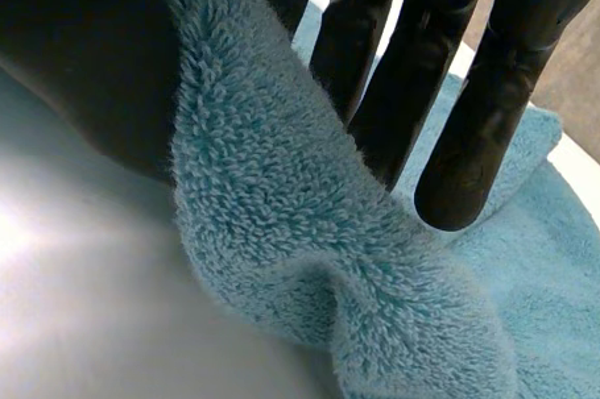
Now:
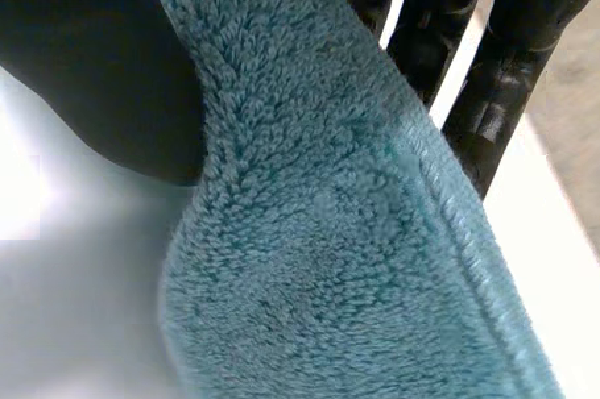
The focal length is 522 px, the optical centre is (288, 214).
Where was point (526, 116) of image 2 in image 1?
out of view
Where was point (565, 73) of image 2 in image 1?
out of view
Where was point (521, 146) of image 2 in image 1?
out of view
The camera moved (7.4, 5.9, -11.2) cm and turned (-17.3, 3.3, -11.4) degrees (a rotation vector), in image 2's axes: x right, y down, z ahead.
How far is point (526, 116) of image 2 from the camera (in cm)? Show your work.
In image 1: out of view, so can't triangulate
Depth ≈ 67.3 cm
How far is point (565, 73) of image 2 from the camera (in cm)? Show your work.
In image 1: out of view, so can't triangulate
Depth ≈ 63.1 cm
